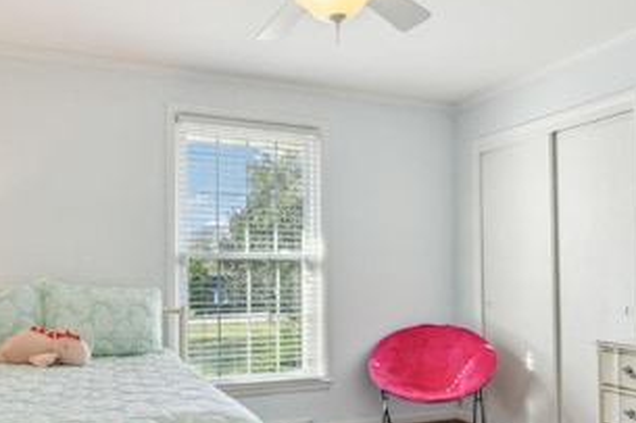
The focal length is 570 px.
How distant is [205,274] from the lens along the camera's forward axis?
3.79 metres

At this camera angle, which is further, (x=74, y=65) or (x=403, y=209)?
(x=403, y=209)

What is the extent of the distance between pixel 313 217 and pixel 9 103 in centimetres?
209

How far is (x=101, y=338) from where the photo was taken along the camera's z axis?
9.36 feet

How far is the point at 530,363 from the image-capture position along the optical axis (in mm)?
3915

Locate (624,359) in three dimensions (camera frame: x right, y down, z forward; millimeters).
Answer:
(1457, 726, 2754)

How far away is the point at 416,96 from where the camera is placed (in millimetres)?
4571

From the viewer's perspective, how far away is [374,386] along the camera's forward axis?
4.18 m

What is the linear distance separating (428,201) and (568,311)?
4.44ft

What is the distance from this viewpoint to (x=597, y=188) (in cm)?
364

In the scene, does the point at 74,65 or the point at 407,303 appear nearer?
the point at 74,65

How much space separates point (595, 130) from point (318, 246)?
1902 millimetres

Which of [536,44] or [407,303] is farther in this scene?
[407,303]

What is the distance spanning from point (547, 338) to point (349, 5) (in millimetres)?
2675

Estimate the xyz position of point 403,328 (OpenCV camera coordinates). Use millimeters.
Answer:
(646, 922, 4347)

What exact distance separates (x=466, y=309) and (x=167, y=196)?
7.99 ft

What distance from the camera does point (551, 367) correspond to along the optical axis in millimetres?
3764

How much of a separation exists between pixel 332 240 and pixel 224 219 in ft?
2.72

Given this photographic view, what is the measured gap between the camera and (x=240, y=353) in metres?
3.83

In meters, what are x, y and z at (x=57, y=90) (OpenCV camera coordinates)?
(-1.61, -0.72, 3.51)

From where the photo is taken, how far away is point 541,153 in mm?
4021
